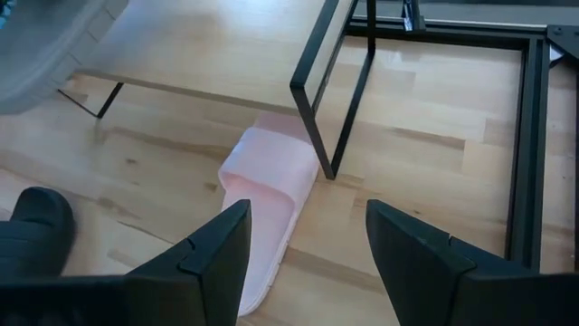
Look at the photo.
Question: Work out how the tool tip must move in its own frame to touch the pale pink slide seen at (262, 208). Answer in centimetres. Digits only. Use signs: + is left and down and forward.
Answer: (4.0, 10.8, 19.7)

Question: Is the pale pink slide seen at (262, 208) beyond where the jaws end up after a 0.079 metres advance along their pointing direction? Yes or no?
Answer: yes

